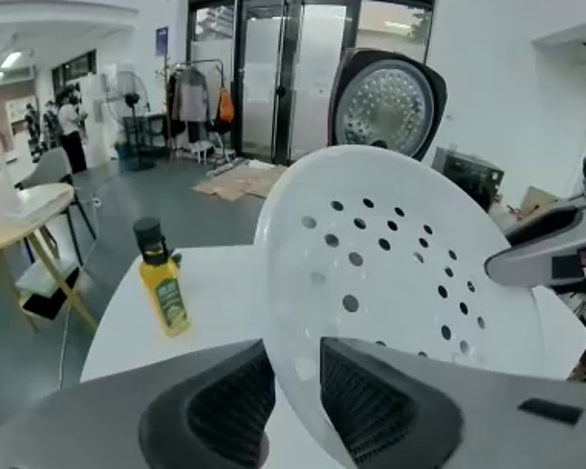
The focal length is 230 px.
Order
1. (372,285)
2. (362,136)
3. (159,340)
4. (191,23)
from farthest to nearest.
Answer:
1. (191,23)
2. (362,136)
3. (159,340)
4. (372,285)

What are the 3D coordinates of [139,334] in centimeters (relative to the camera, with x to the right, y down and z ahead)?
(-26.7, 17.6, 34.7)

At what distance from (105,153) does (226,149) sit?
239.8 centimetres

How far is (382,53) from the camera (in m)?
0.324

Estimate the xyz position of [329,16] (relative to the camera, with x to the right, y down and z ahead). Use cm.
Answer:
(45.1, -273.3, 220.9)

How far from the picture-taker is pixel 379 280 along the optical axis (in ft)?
0.505

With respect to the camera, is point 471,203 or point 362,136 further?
point 362,136

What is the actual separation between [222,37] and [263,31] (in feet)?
2.264

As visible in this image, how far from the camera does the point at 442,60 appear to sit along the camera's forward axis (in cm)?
191.0

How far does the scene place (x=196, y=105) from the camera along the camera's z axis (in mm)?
2994

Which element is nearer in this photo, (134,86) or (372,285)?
(372,285)

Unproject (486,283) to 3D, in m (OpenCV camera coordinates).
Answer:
(0.160, 0.042, 0.157)

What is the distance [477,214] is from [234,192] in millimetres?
2607

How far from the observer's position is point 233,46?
8.911 ft

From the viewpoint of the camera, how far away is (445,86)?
0.373 metres

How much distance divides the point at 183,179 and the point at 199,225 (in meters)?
1.186

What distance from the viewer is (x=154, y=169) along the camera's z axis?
3.055m

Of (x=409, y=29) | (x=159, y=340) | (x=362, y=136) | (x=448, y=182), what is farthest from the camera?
(x=409, y=29)

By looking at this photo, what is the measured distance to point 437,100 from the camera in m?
0.396

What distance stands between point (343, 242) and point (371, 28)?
3351 mm

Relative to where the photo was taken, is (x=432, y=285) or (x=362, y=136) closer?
(x=432, y=285)

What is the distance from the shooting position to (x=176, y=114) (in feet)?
9.646

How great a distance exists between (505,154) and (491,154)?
0.182m
